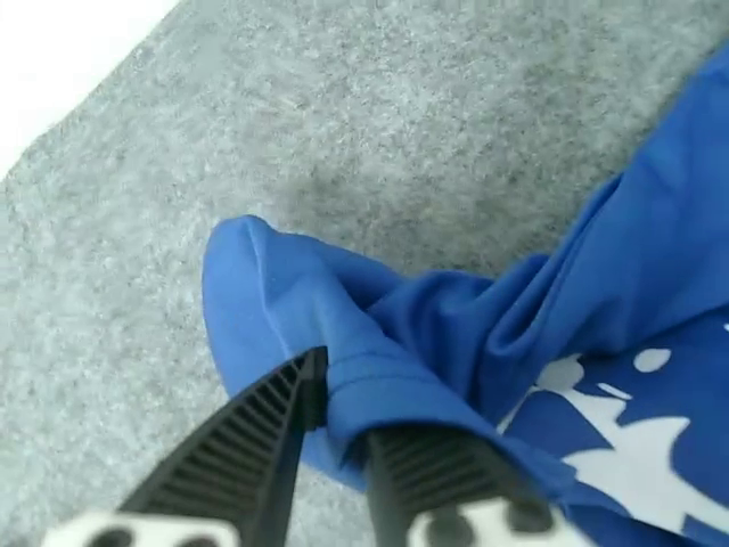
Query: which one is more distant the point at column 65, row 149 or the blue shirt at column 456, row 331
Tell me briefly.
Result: That's the point at column 65, row 149.
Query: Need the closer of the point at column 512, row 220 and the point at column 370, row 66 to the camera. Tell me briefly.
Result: The point at column 512, row 220 is nearer the lens.
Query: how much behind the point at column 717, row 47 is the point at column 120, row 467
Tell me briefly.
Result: My estimate is 6.1 cm.
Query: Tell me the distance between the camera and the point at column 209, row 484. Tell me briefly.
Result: Roughly 8.5 cm.
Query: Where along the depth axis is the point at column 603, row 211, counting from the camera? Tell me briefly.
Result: Maybe 15.3 cm.
